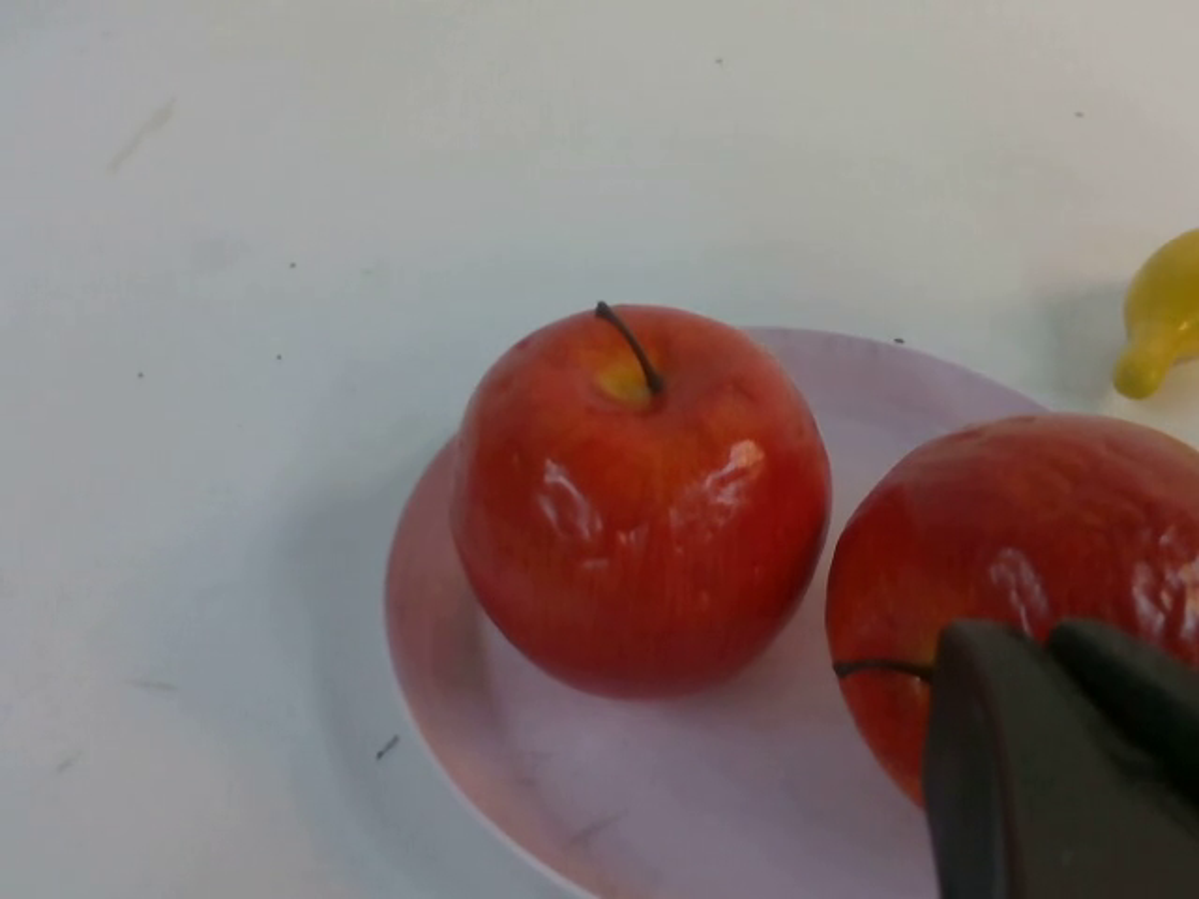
| grip width for the apple located at (x=637, y=495) | 7.5 cm |
